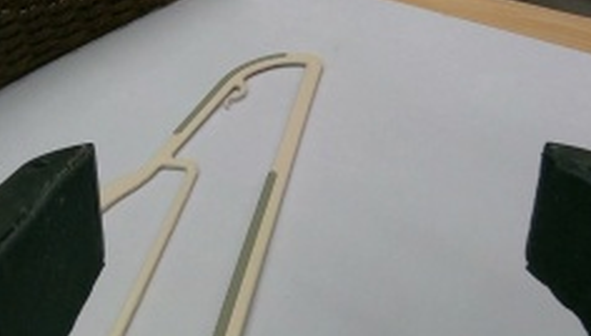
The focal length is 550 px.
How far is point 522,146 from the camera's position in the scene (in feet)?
1.128

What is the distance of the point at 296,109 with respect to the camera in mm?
380

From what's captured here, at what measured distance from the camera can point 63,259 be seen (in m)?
0.082

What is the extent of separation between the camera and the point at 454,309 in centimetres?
26.4

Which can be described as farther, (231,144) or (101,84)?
(101,84)

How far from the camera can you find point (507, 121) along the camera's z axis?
36.2 cm

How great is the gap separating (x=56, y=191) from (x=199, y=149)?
27.9cm

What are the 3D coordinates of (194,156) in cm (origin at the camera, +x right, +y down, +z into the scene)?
(-6.7, -0.8, 35.3)

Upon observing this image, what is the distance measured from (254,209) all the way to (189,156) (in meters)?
0.066

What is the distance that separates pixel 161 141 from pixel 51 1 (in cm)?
16.7

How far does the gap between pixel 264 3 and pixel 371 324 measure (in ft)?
1.127

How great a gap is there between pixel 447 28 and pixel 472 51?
0.128 ft

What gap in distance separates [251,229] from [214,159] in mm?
68

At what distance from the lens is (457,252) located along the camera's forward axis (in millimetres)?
288

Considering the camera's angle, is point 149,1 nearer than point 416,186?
No

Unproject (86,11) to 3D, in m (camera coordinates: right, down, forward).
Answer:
(-0.179, -0.134, 0.450)

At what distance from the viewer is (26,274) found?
72mm

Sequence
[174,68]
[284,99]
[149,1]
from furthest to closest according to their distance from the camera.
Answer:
[149,1], [174,68], [284,99]

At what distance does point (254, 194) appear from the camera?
0.326m

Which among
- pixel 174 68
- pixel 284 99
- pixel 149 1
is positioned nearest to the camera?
pixel 284 99

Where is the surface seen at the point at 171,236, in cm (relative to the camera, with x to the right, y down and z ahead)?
(-7.0, 3.8, 30.5)

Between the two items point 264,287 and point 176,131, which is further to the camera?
point 176,131

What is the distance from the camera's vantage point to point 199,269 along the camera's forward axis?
0.288m
